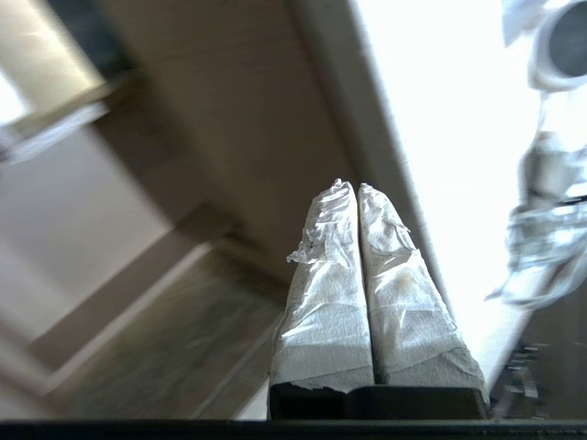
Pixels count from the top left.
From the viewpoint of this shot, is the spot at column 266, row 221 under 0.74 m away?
yes
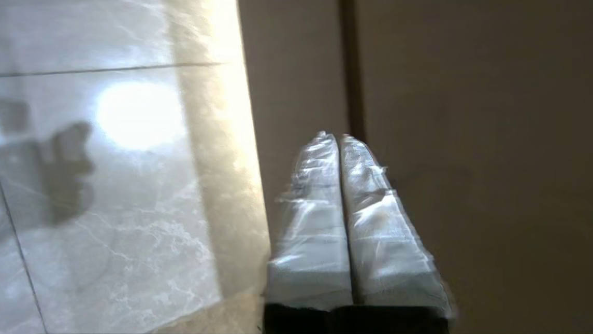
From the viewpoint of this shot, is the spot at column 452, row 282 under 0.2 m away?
no
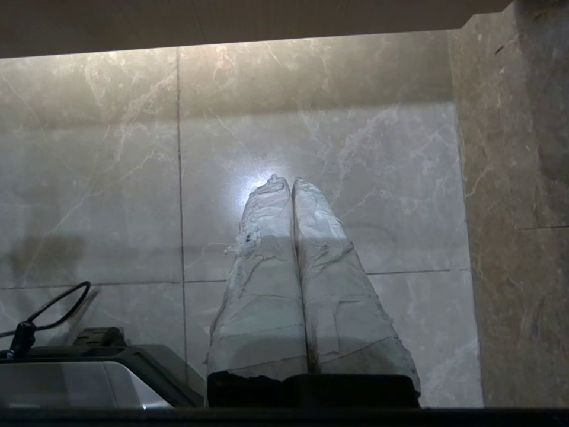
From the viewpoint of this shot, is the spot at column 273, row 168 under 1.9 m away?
yes
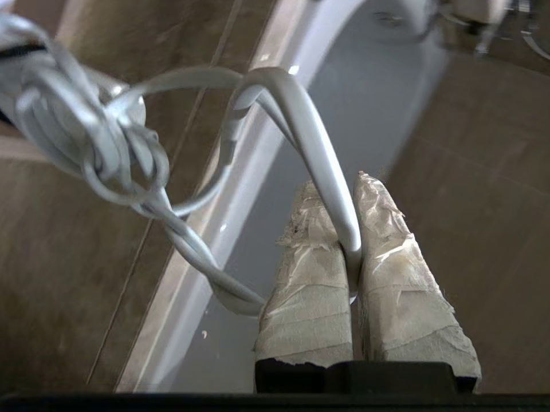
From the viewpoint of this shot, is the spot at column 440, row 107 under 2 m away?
yes
